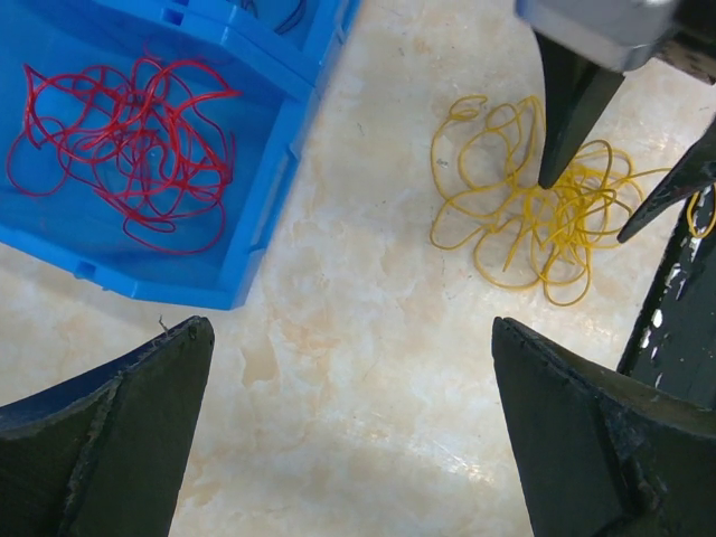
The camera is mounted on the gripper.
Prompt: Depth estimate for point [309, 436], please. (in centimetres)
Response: 36.4 centimetres from the camera.

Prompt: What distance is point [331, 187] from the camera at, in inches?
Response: Estimated at 14.0 inches.

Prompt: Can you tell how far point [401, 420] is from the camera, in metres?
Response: Estimated at 0.358 metres.

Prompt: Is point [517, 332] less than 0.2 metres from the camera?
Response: yes

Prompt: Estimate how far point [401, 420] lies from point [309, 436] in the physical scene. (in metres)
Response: Just about 0.071 metres.

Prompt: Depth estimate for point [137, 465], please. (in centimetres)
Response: Approximately 9.7 centimetres.

